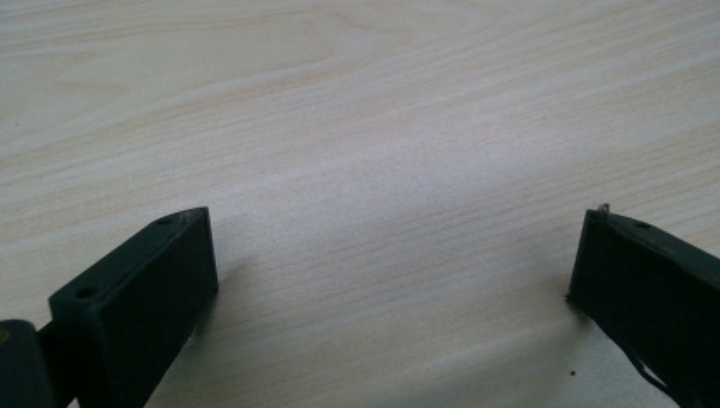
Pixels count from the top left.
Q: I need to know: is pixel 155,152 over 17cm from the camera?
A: No
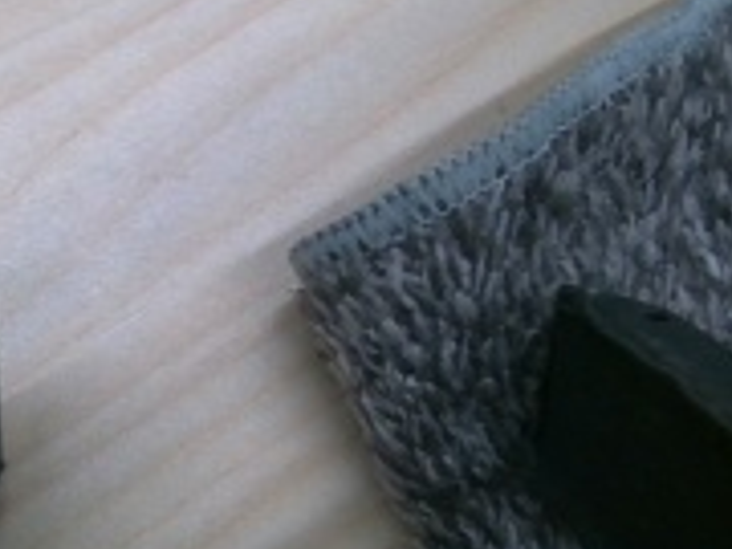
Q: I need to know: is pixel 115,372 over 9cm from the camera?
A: Yes
